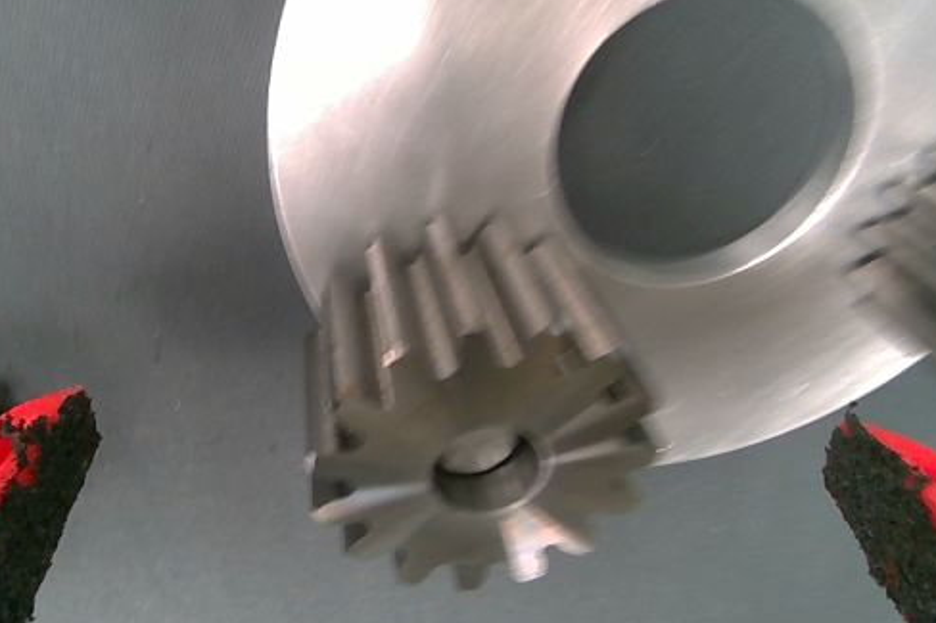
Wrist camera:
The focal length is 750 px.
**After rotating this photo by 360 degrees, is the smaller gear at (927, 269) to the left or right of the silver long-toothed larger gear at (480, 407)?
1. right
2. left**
1

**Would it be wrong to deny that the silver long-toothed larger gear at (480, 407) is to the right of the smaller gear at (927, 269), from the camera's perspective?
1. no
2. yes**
1

